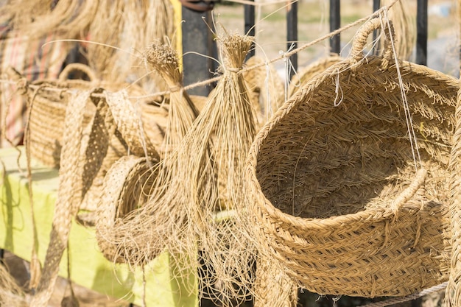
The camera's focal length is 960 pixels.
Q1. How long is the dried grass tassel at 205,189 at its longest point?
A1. Roughly 0.40 metres

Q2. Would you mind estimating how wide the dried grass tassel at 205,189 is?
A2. Roughly 0.14 metres

